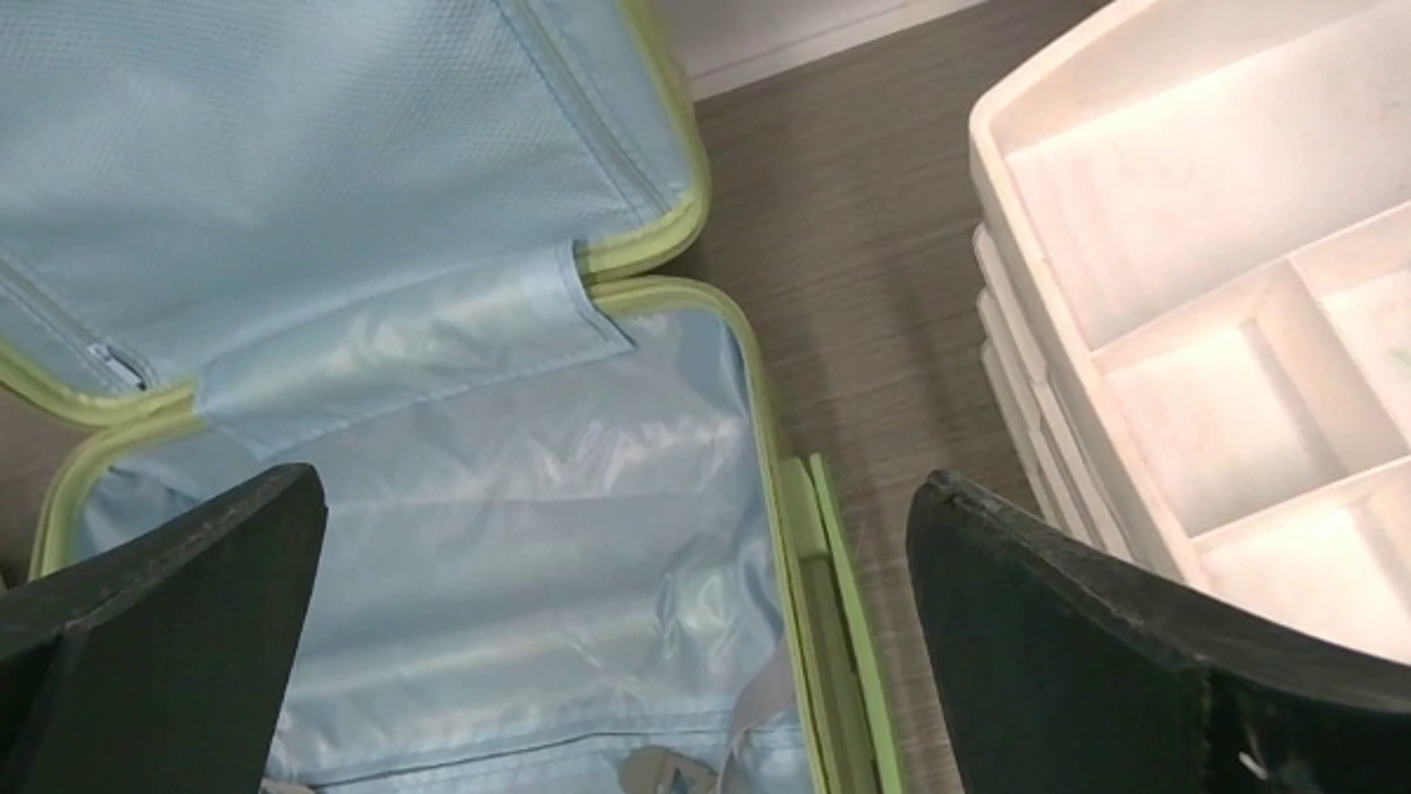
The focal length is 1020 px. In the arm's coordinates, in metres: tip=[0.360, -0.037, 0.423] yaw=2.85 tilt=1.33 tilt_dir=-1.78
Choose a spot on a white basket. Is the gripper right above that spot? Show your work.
White basket: pixel (1306, 160)
Going straight down, the gripper lands at: (857, 716)
Gap right in the picture ≈ 0.174 m
Gap up in the picture ≈ 0.152 m
Picture right, in the arm's axes = (cos(yaw), sin(yaw)) = (cos(2.85), sin(2.85)) = (-0.958, 0.287)
Picture up, in the arm's axes = (-sin(yaw), cos(yaw)) = (-0.287, -0.958)
Move = gap right × picture right + gap up × picture up = 0.174 × (-0.958, 0.287) + 0.152 × (-0.287, -0.958) = (-0.210, -0.096) m
Goal = tip + move = (0.360, -0.037) + (-0.210, -0.096) = (0.150, -0.133) m
Distance to move = √((-0.210)² + (-0.096)²) = 0.231 m
Lined up (within 0.02 m)? 0.231 ≥ 0.02, so no
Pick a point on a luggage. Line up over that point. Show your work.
Luggage: pixel (172, 71)
Going straight down, the gripper lands at: (857, 716)
Gap right in the picture ≈ -0.257 m
Gap up in the picture ≈ 0.268 m
Picture right, in the arm's axes = (cos(yaw), sin(yaw)) = (cos(2.85), sin(2.85)) = (-0.958, 0.287)
Picture up, in the arm's axes = (-sin(yaw), cos(yaw)) = (-0.287, -0.958)
Move = gap right × picture right + gap up × picture up = -0.257 × (-0.958, 0.287) + 0.268 × (-0.287, -0.958) = (0.169, -0.331) m
Goal = tip + move = (0.360, -0.037) + (0.169, -0.331) = (0.529, -0.368) m
Distance to move = √(0.169² + (-0.331)²) = 0.372 m
Lined up already (within 0.02 m)? 0.372 ≥ 0.02, so no
